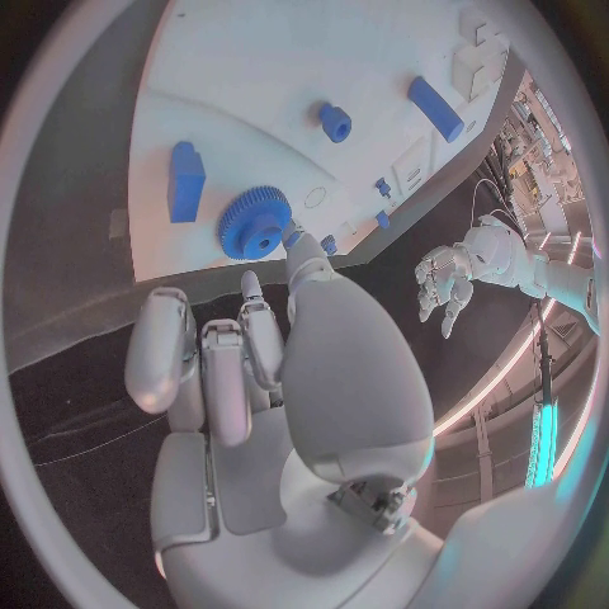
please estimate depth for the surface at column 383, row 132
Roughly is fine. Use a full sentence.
The surface at column 383, row 132 has a depth from the camera of 10 cm.
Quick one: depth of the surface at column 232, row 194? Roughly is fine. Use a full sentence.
The camera sees the surface at column 232, row 194 at a depth of 10 cm.
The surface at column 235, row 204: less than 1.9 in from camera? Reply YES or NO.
NO
